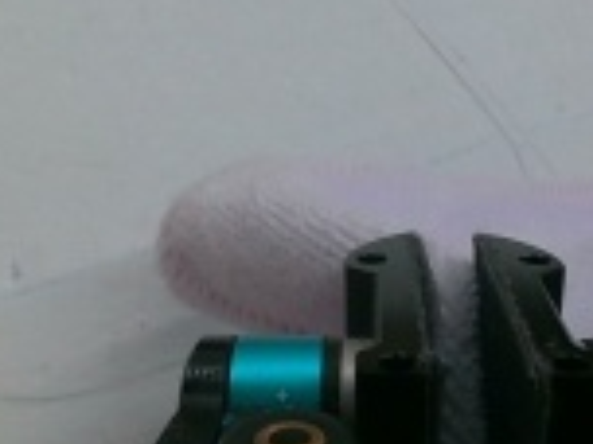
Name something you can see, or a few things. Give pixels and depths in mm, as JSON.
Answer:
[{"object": "cloth", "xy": [278, 243], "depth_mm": 120}]

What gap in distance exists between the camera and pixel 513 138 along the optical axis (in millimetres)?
214

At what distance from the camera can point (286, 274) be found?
0.401ft

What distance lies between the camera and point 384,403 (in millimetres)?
79

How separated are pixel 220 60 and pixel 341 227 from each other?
0.101 metres

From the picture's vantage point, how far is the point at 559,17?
25.5 cm

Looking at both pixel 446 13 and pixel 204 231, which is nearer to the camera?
pixel 204 231

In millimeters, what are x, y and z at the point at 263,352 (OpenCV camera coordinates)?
(-3, 13, 86)

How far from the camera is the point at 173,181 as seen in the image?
0.594ft

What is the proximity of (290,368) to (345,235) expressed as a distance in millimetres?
37

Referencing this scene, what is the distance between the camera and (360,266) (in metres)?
0.099

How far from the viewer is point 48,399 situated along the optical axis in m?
0.144

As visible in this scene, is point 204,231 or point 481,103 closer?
point 204,231

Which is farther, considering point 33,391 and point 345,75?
point 345,75

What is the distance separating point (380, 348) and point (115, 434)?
7.5cm

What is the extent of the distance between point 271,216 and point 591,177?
0.119 meters

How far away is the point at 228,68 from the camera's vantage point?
20.7 centimetres

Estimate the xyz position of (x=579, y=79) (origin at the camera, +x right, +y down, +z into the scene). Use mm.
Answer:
(80, -40, 236)
